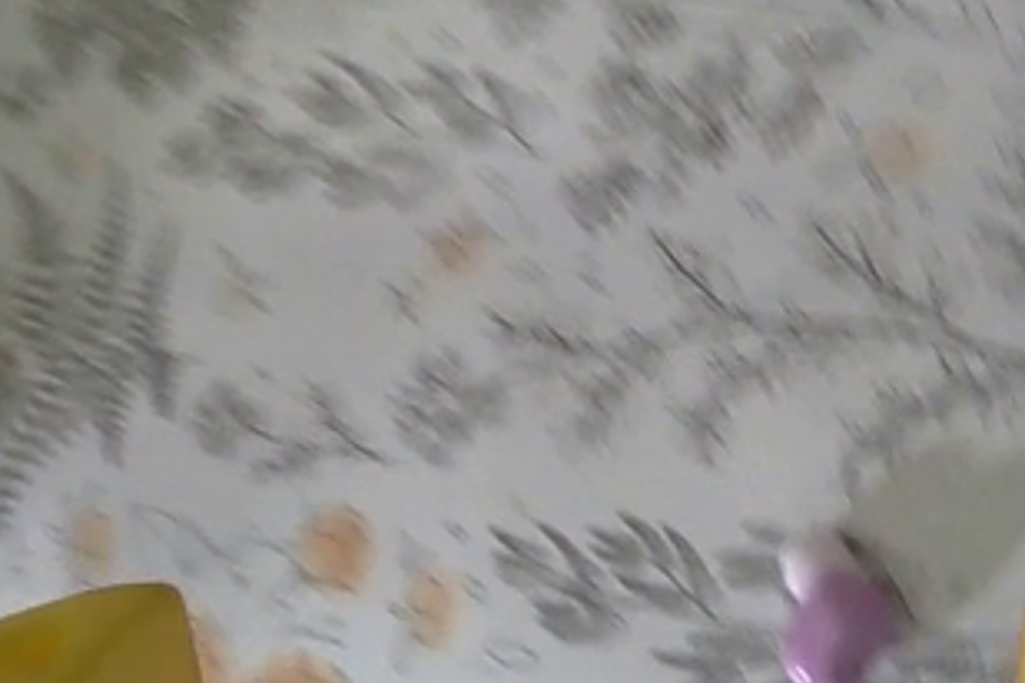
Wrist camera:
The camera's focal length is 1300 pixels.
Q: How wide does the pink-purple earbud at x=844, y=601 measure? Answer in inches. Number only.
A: 0.8
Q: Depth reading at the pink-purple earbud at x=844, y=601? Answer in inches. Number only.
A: 8.6
